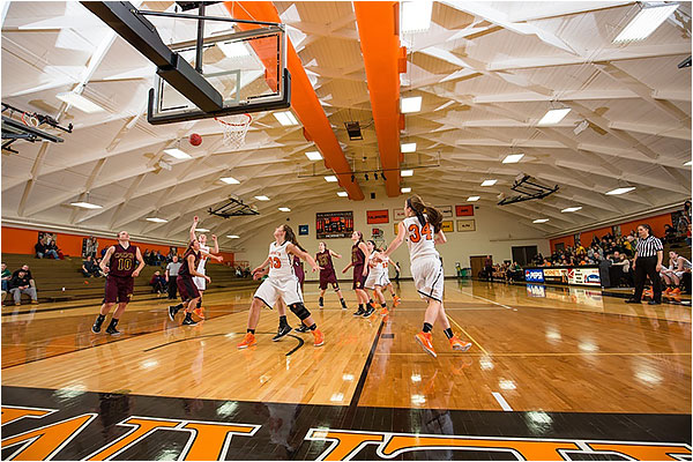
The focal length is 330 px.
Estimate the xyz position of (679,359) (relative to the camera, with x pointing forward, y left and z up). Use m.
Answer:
(3.20, -3.20, -1.24)

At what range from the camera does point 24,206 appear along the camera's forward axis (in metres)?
13.3

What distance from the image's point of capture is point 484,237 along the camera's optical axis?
26234mm

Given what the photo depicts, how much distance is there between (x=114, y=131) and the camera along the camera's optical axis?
11117mm

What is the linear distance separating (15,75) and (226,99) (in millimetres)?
7089

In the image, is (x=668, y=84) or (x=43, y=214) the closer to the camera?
(x=668, y=84)

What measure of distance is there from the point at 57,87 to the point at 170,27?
3763mm

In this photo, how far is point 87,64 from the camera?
8.02 meters

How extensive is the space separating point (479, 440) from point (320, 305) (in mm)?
7325

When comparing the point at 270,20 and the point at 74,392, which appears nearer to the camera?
the point at 74,392

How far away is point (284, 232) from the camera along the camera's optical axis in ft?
14.8

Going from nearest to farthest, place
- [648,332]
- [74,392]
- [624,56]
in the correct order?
[74,392]
[648,332]
[624,56]

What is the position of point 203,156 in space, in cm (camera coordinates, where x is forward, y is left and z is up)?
(1396, 598, 312)

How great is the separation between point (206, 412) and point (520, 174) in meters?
18.1

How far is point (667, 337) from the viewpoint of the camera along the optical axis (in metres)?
4.09

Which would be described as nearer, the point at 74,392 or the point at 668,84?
the point at 74,392

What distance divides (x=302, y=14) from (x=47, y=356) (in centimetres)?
747

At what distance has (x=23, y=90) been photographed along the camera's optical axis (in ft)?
25.8

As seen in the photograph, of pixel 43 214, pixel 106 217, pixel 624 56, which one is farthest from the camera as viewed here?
pixel 106 217

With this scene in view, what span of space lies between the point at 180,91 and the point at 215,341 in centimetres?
335

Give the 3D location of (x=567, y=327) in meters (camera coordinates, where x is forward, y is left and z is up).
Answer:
(5.04, -3.35, -1.46)

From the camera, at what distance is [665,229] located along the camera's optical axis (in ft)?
50.0

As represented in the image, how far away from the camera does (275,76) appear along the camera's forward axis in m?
4.68
